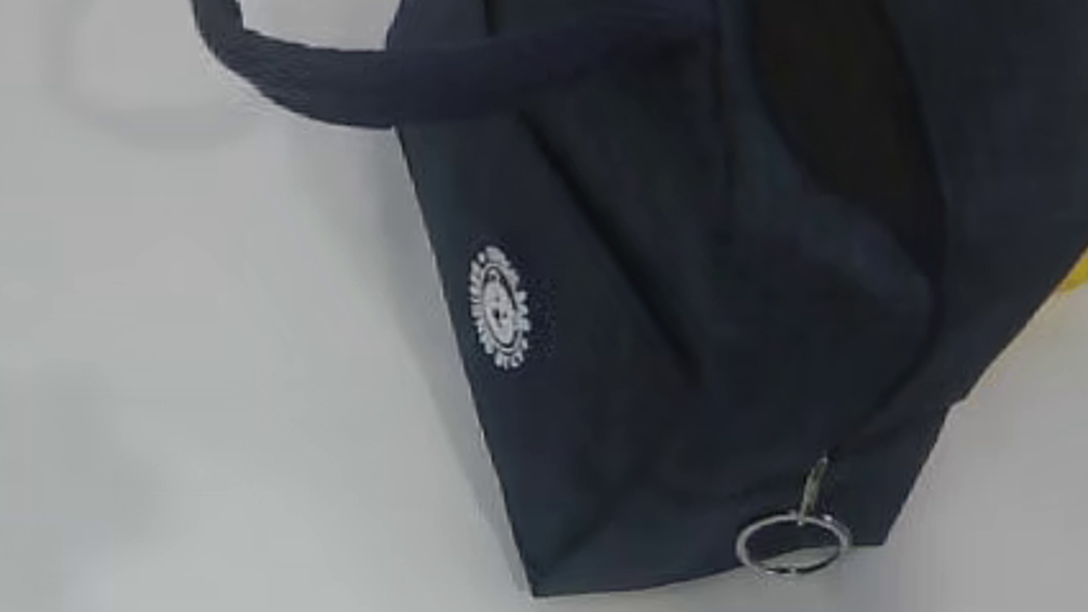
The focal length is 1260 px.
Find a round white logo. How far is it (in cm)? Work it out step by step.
Location: (505, 306)
Edges: (491, 246), (509, 370)
Apparent span = sqrt((509 - 491)**2 + (370 - 246)**2) = 125 px
Actual span ~ 3.2 cm
Distance = focal length * actual span / apparent span = 1260 * 3.2 / 125 = 32.3 cm
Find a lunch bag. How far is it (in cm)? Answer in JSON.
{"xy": [710, 257], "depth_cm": 23.8}
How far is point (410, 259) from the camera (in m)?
0.396
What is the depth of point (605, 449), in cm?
29.4
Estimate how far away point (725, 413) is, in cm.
26.3
